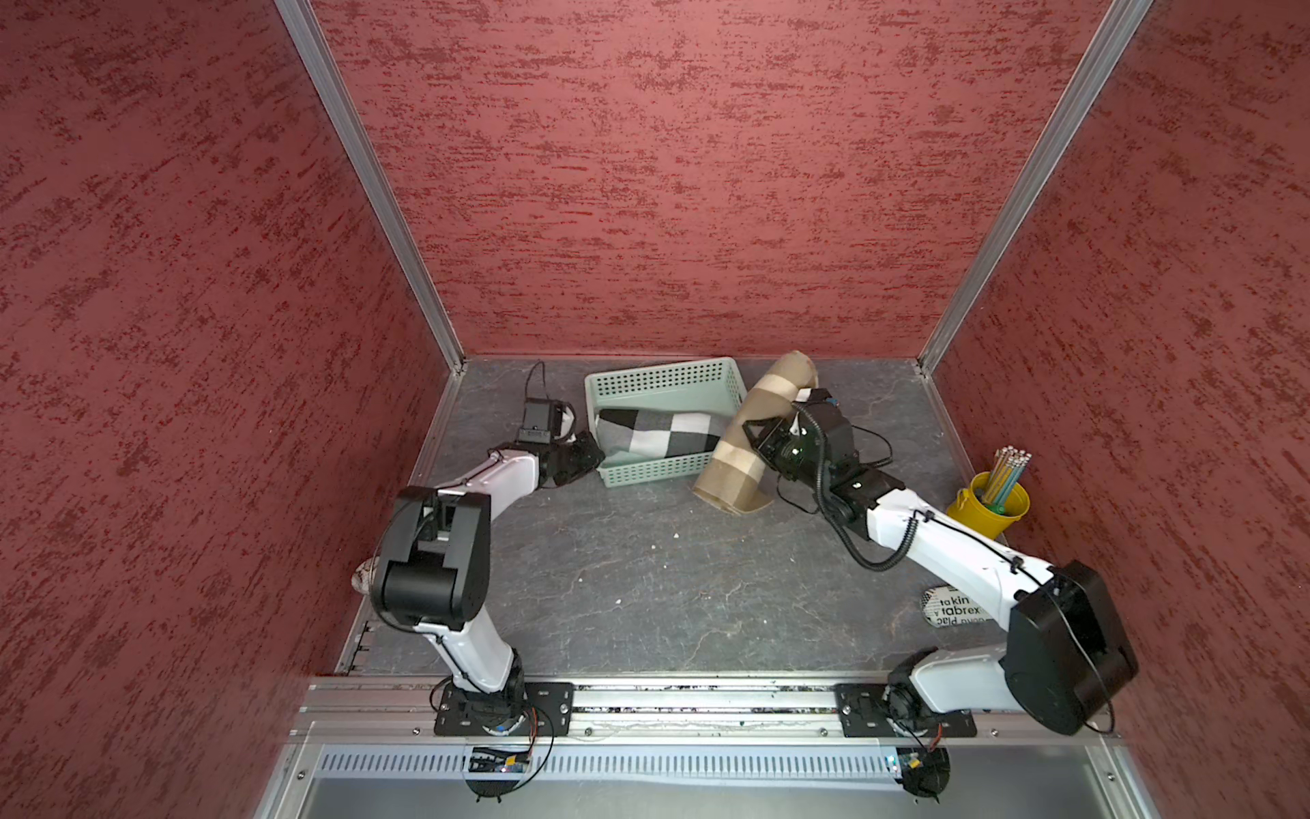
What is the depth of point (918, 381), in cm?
122.4
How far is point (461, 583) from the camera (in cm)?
47.9
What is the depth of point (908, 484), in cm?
101.8
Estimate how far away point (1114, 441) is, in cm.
75.1
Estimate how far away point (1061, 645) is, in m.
0.421
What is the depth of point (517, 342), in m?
1.220
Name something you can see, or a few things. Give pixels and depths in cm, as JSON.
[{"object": "black white checkered scarf", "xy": [624, 435], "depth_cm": 101.0}, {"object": "brown beige plaid scarf", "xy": [733, 479], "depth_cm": 78.3}, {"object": "yellow pencil cup", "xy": [967, 507], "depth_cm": 89.1}, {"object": "aluminium front rail", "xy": [704, 738], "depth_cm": 74.0}, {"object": "bundle of coloured pencils", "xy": [1011, 461], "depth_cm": 84.4}]
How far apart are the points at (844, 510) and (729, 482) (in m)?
0.208
